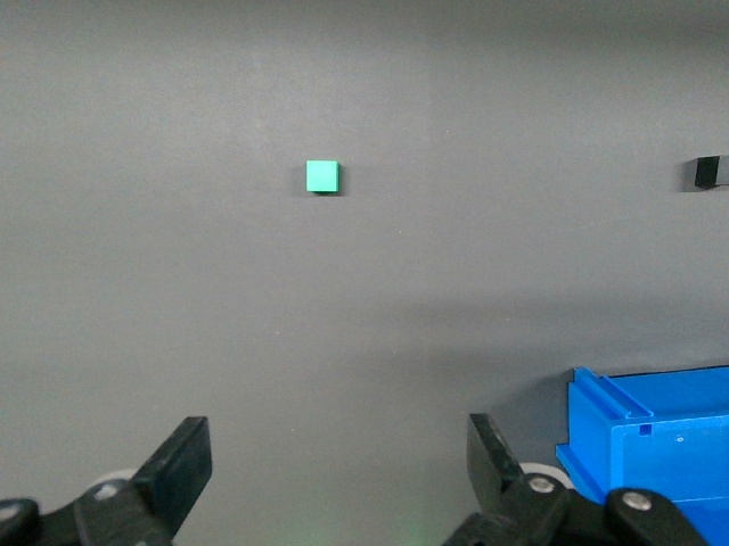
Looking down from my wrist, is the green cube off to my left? Yep.
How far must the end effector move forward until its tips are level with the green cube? 14.6 inches.
